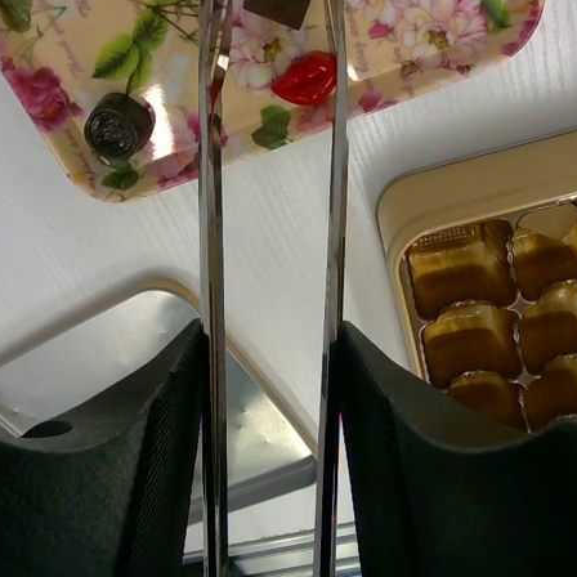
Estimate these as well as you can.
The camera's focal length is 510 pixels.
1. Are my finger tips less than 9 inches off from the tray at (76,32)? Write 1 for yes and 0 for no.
1
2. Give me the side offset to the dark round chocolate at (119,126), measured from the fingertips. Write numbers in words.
left three inches
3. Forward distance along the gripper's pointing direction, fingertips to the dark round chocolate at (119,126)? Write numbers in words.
four inches
